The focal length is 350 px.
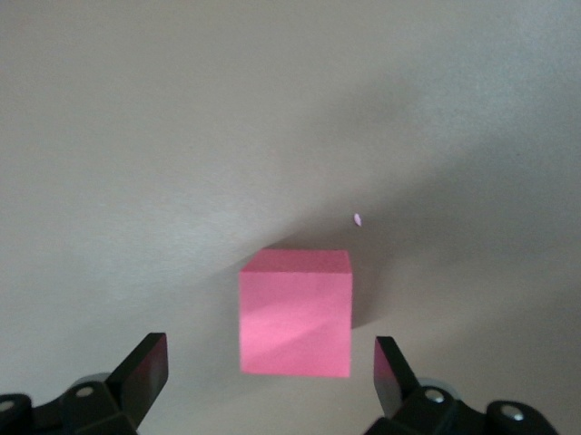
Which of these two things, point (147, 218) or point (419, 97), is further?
point (147, 218)

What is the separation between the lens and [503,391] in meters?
0.25

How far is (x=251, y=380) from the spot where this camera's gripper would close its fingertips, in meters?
0.11

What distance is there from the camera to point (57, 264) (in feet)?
0.86

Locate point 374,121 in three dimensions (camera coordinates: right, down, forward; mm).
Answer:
(53, -65, 231)

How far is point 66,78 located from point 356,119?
0.20 m

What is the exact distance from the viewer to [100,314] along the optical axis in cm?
26.3

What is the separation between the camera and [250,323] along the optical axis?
19.2 centimetres

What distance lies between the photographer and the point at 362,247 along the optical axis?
0.24 metres

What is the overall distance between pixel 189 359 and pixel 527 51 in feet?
1.02

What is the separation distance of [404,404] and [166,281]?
0.20 m

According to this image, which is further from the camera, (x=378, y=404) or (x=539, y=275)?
(x=378, y=404)

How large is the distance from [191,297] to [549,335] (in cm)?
25.1

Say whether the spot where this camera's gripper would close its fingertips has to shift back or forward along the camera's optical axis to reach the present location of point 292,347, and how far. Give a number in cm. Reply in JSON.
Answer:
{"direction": "forward", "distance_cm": 2.6}

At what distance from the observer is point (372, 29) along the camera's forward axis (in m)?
0.22

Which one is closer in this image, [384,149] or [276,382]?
[384,149]

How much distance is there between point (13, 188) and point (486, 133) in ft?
1.09

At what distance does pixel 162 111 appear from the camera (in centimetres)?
24.1

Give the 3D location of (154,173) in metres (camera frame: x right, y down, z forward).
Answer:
(-0.097, -0.034, 0.247)

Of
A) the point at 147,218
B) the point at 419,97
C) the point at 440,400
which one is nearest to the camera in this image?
the point at 440,400

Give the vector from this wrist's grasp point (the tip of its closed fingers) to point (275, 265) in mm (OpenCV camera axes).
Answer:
(0, -37, 39)

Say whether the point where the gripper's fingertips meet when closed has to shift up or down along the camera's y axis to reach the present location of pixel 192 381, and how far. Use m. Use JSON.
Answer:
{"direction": "down", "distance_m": 0.059}

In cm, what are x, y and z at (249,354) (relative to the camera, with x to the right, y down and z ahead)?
(-2.4, 7.4, 19.4)

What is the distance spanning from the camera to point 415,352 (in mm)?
247

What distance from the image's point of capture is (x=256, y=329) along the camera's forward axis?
0.628ft

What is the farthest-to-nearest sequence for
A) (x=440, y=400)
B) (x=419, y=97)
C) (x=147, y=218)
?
(x=147, y=218), (x=419, y=97), (x=440, y=400)

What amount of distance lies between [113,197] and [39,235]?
2.60 inches
